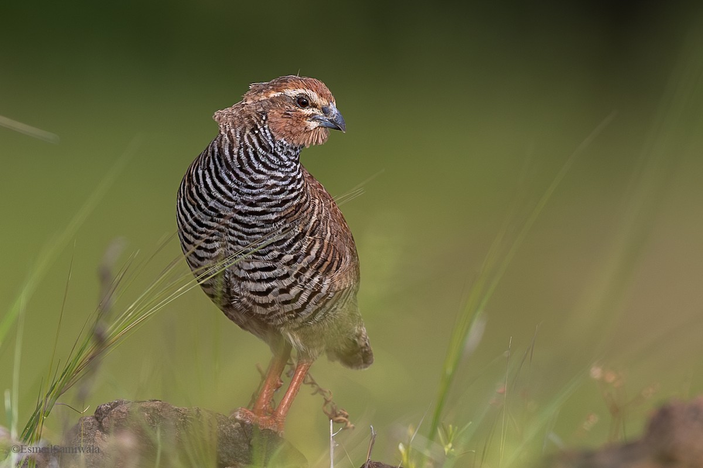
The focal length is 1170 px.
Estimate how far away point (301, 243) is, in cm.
46.4
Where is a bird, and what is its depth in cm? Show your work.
Position in the image: (275, 238)
Endpoints: (252, 83), (280, 432)
Apparent span = sqrt((280 - 252)**2 + (432 - 83)**2) = 350 px
True span ~ 13.8 cm
Distance = focal length * true span / apparent span = 1170 * 13.8 / 350 = 46.1 cm
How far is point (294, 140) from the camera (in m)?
0.461
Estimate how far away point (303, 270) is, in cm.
46.6
